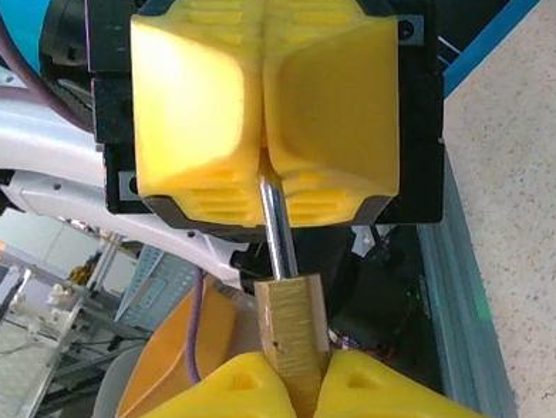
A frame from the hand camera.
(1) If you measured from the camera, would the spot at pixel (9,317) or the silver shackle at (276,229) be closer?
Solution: The silver shackle at (276,229) is the nearer one.
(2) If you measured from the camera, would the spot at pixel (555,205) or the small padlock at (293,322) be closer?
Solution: The small padlock at (293,322) is the nearer one.
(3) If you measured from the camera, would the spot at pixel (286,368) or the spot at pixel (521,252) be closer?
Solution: The spot at pixel (286,368) is the nearer one.
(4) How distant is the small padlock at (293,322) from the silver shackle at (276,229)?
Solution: Roughly 15 millimeters.
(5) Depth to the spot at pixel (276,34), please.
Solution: The camera is 87 millimeters from the spot at pixel (276,34).
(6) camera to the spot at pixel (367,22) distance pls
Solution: It's roughly 92 millimeters from the lens.
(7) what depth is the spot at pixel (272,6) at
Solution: Close to 107 millimeters.
